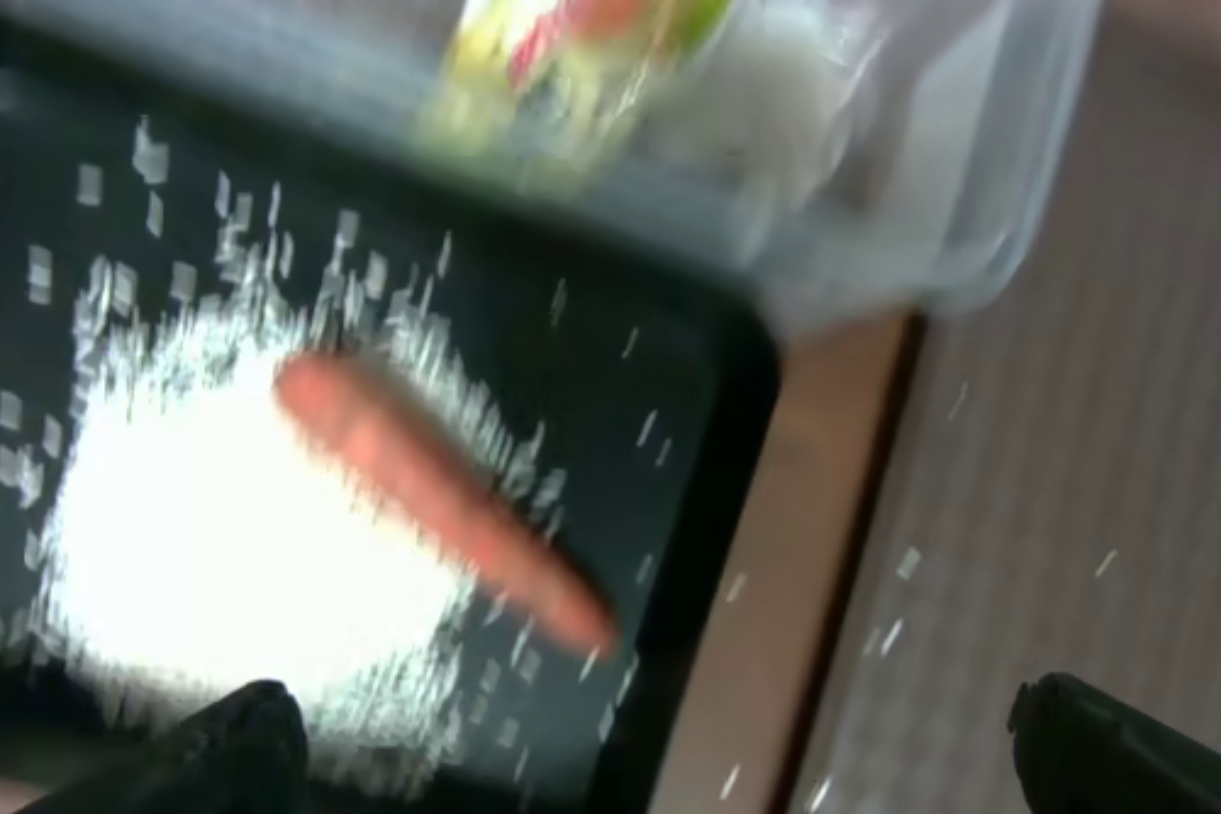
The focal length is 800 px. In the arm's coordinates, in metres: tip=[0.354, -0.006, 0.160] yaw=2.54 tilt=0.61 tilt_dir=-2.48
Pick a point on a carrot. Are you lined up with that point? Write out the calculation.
Carrot: pixel (347, 410)
Spot straight below the gripper: (550, 608)
Gap right in the picture ≈ -0.059 m
Gap up in the picture ≈ 0.056 m
Picture right, in the arm's axes = (cos(yaw), sin(yaw)) = (cos(2.54), sin(2.54)) = (-0.824, 0.566)
Picture up, in the arm's axes = (-sin(yaw), cos(yaw)) = (-0.566, -0.824)
Move = gap right × picture right + gap up × picture up = -0.059 × (-0.824, 0.566) + 0.056 × (-0.566, -0.824) = (0.017, -0.080) m
New position = tip + move = (0.354, -0.006) + (0.017, -0.080) = (0.371, -0.086) m
Distance to move = √(0.017² + (-0.080)²) = 0.082 m
Lined up (within 0.02 m)? 0.082 ≥ 0.02, so no
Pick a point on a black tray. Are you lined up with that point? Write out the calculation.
Black tray: pixel (6, 720)
Spot straight below the gripper: (550, 608)
Gap right in the picture ≈ -0.152 m
Gap up in the picture ≈ -0.031 m
Picture right, in the arm's axes = (cos(yaw), sin(yaw)) = (cos(2.54), sin(2.54)) = (-0.824, 0.566)
Picture up, in the arm's axes = (-sin(yaw), cos(yaw)) = (-0.566, -0.824)
Move = gap right × picture right + gap up × picture up = -0.152 × (-0.824, 0.566) + (-0.031) × (-0.566, -0.824) = (0.143, -0.060) m
New position = tip + move = (0.354, -0.006) + (0.143, -0.060) = (0.497, -0.066) m
Distance to move = √(0.143² + (-0.060)²) = 0.155 m
Lined up (within 0.02 m)? 0.155 ≥ 0.02, so no
